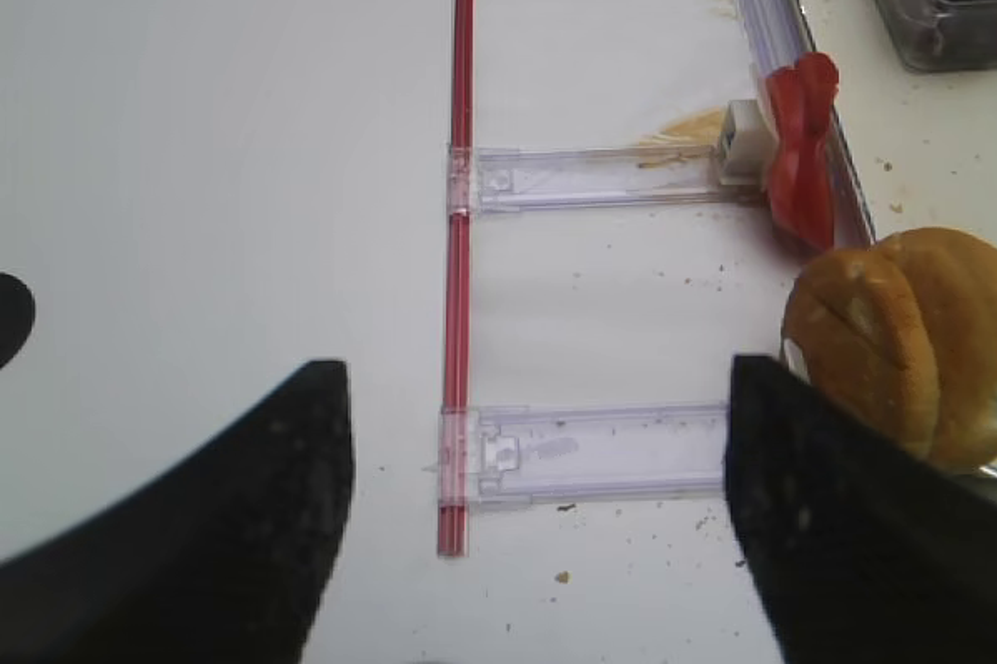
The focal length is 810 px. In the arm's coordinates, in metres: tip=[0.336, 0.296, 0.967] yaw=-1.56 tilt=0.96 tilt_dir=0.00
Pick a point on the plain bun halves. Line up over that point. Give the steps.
Plain bun halves: at (916, 350)
Going straight down, the gripper lands at: (526, 626)
Gap right in the picture ≈ 0.122 m
Gap up in the picture ≈ 0.066 m
Picture right, in the arm's axes = (cos(yaw), sin(yaw)) = (cos(-1.56), sin(-1.56)) = (0.011, -1.000)
Picture up, in the arm's axes = (-sin(yaw), cos(yaw)) = (1.000, 0.011)
Move = gap right × picture right + gap up × picture up = 0.122 × (0.011, -1.000) + 0.066 × (1.000, 0.011) = (0.067, -0.121) m
Target = tip + move = (0.336, 0.296) + (0.067, -0.121) = (0.403, 0.175) m
Length of the move = √(0.067² + (-0.121)²) = 0.138 m
Already lined up (within 0.02 m)? 0.138 ≥ 0.02, so no
